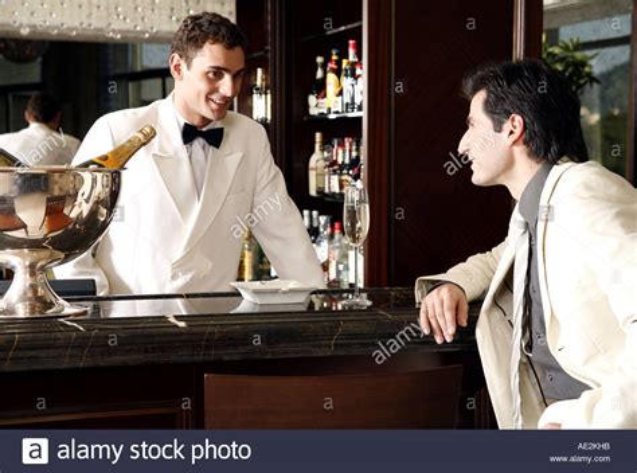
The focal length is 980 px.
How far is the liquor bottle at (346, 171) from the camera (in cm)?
430.9
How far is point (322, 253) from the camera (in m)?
4.506
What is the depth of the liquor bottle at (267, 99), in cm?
490.8
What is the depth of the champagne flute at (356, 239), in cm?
224.0
